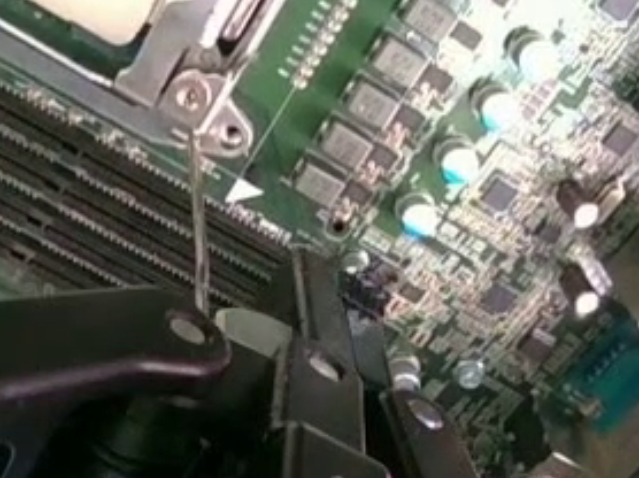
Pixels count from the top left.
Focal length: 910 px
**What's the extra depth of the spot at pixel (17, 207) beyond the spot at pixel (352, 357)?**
by 3.2 in

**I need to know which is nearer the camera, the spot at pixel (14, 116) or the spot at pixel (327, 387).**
Going with the spot at pixel (327, 387).

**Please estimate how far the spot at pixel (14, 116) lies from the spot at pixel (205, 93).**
It comes to 1.7 in.

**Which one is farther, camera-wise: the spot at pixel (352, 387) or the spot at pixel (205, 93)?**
Probably the spot at pixel (205, 93).

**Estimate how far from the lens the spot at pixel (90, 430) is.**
3.9 in from the camera.

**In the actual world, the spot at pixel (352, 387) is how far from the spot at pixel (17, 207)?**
It comes to 4.8 in.

